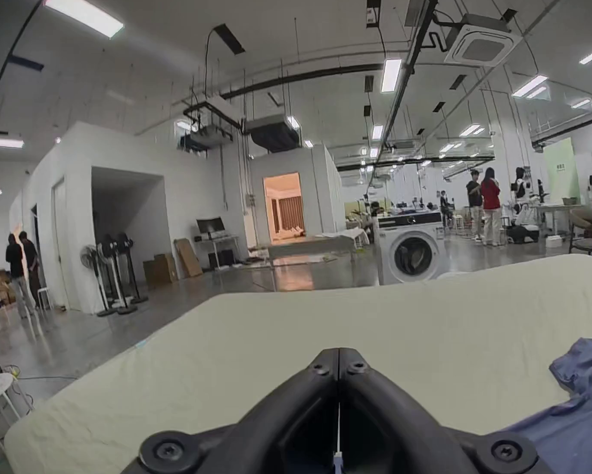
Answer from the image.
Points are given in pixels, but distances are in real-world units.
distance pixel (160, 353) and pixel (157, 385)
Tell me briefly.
Just about 0.18 m.
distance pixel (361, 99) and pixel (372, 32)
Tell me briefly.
Just about 3.60 m.
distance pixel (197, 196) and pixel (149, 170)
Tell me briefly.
Just about 1.69 m.
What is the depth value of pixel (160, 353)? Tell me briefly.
0.60 m or so.
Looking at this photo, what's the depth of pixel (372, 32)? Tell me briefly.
4.36 m, roughly.
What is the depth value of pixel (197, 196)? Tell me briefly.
6.20 m.
